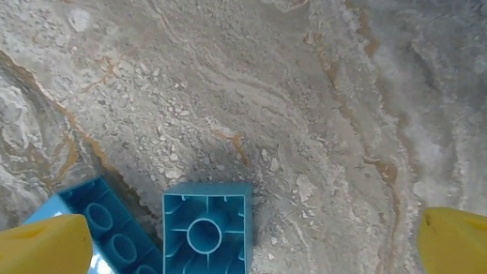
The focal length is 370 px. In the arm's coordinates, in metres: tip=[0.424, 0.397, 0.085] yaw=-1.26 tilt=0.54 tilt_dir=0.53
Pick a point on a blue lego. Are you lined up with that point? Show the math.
Blue lego: pixel (207, 216)
Where the gripper would land: (272, 185)
Error right in the picture ≈ -0.022 m
Error up in the picture ≈ -0.008 m
Picture right, in the arm's axes = (cos(yaw), sin(yaw)) = (cos(-1.26), sin(-1.26)) = (0.306, -0.952)
Picture up, in the arm's axes = (-sin(yaw), cos(yaw)) = (0.952, 0.306)
Move = error right × picture right + error up × picture up = -0.022 × (0.306, -0.952) + (-0.008) × (0.952, 0.306) = (-0.014, 0.018) m
Goal = tip + move = (0.424, 0.397) + (-0.014, 0.018) = (0.410, 0.415) m
Distance to move = √((-0.014)² + 0.018²) = 0.023 m
Lined up (within 0.02 m)? 0.023 ≥ 0.02, so no
